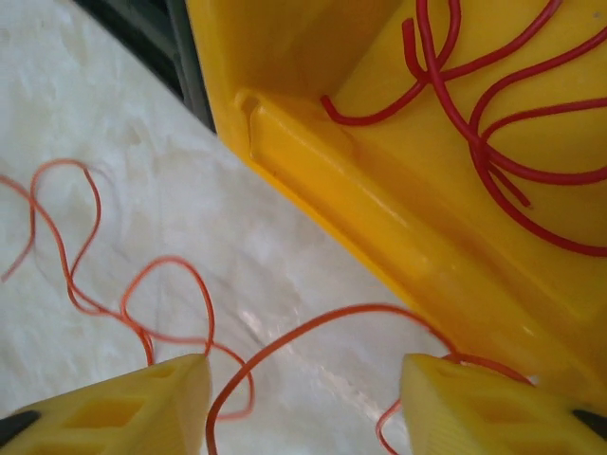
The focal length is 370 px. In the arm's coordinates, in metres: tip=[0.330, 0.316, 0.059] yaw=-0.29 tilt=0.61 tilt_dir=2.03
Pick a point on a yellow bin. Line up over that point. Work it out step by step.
Yellow bin: at (398, 218)
Spot straight below the gripper: (359, 327)
Error right in the picture ≈ 0.022 m
Error up in the picture ≈ 0.038 m
Picture right, in the arm's axes = (cos(yaw), sin(yaw)) = (cos(-0.29), sin(-0.29)) = (0.958, -0.286)
Picture up, in the arm's axes = (-sin(yaw), cos(yaw)) = (0.286, 0.958)
Move = error right · picture right + error up · picture up = 0.022 · (0.958, -0.286) + 0.038 · (0.286, 0.958) = (0.032, 0.030) m
New position = tip + move = (0.330, 0.316) + (0.032, 0.030) = (0.362, 0.346) m
Distance to move = √(0.032² + 0.030²) = 0.044 m
Lined up to begin with (within 0.02 m)? 0.044 ≥ 0.02, so no
